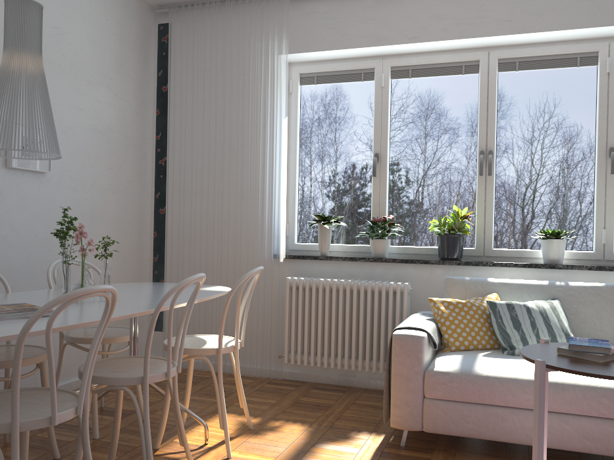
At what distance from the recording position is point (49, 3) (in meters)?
3.68

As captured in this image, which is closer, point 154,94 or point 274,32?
point 274,32

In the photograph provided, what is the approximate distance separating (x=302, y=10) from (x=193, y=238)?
1.92m

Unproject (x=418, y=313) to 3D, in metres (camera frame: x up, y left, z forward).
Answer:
(-0.54, -0.72, 3.77)

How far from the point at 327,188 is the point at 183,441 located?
2.45 m

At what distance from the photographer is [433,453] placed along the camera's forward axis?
293 centimetres

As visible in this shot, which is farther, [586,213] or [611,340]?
[586,213]

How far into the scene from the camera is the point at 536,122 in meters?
4.08

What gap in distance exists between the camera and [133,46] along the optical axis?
14.8 ft

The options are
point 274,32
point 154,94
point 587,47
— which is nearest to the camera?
point 587,47

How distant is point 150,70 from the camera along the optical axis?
15.5 ft

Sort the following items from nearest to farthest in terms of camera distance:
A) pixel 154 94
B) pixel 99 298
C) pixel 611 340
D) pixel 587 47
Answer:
pixel 99 298
pixel 611 340
pixel 587 47
pixel 154 94

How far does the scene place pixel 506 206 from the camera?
414 cm

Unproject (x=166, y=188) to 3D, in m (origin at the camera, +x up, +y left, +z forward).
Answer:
(0.34, 1.15, 4.75)

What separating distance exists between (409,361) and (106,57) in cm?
303

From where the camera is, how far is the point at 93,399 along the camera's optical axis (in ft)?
9.97

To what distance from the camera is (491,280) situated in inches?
143

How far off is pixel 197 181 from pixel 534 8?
267cm

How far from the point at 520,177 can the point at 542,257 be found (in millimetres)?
574

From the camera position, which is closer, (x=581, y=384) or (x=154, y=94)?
(x=581, y=384)

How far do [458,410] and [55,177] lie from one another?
111 inches

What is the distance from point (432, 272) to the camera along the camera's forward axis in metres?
4.04

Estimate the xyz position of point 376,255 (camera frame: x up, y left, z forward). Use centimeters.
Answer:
(-19, -50, 420)
